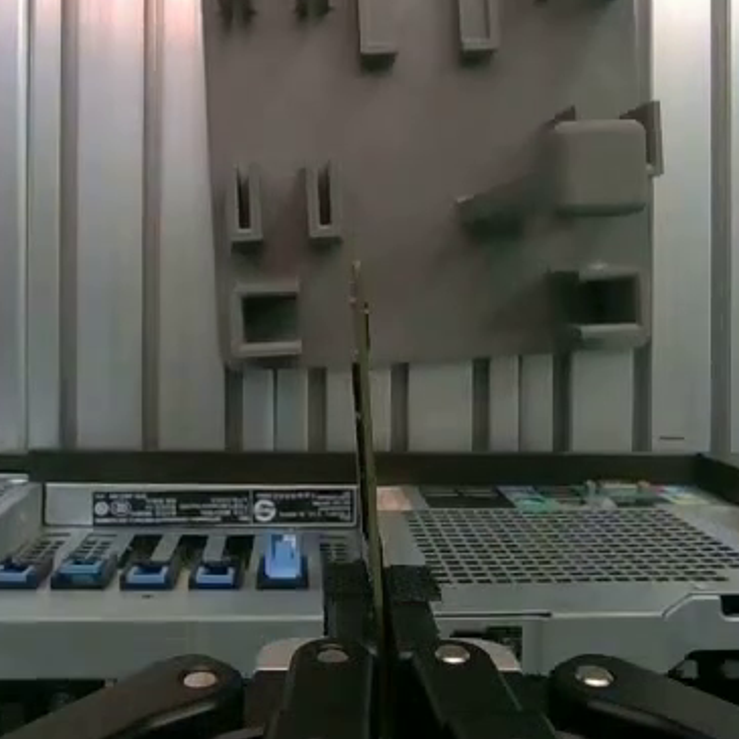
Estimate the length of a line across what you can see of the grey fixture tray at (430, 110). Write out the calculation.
Real size: about 20.0 cm
Opposite edges: (212, 143), (659, 119)
Size in pixels = sqrt((659 - 212)^2 + (143 - 119)^2) = 448 px
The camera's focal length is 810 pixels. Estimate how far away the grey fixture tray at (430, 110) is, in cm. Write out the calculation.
Distance from the camera = focal length * real size / size in pixels = 810 * 20.0 / 448 = 36.2 cm
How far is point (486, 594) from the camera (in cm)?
23.4
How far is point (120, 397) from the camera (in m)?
0.381
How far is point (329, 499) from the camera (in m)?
0.366
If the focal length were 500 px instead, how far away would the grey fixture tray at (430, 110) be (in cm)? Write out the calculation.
Distance from the camera = focal length * real size / size in pixels = 500 * 20.0 / 448 = 22.3 cm
